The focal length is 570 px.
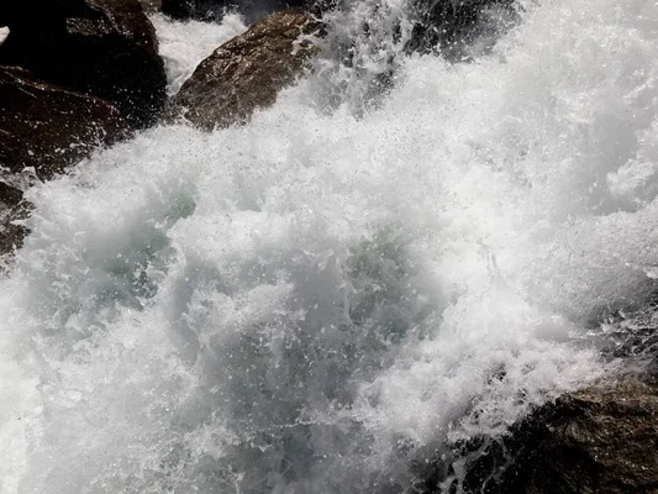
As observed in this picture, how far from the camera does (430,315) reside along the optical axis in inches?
160

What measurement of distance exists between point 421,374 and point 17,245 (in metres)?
3.73

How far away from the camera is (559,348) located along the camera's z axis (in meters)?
3.50

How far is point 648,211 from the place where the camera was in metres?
3.83

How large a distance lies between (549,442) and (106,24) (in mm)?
5797

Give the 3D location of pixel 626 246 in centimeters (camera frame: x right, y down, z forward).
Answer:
(191, 0, 369)

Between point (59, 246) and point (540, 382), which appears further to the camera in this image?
point (59, 246)

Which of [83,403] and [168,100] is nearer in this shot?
[83,403]

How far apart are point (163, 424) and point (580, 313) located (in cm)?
285

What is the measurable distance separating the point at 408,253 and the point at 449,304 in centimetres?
53

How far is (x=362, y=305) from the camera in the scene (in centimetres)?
418

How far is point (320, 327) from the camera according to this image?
4074mm

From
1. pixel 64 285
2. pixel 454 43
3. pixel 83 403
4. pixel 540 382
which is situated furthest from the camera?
pixel 454 43

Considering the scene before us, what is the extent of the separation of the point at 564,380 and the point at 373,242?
5.50 ft

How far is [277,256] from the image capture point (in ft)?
14.2

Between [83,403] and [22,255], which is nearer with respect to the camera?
[83,403]

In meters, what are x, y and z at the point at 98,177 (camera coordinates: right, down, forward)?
(-2.20, -0.66, 5.45)

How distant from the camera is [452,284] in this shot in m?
4.16

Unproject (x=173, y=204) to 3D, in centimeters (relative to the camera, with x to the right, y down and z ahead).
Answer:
(-141, -39, 520)

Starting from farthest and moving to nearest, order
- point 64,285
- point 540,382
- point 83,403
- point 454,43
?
point 454,43, point 64,285, point 83,403, point 540,382

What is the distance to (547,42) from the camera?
540 cm

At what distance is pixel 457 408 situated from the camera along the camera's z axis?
3.49 metres

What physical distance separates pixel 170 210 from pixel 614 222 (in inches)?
142
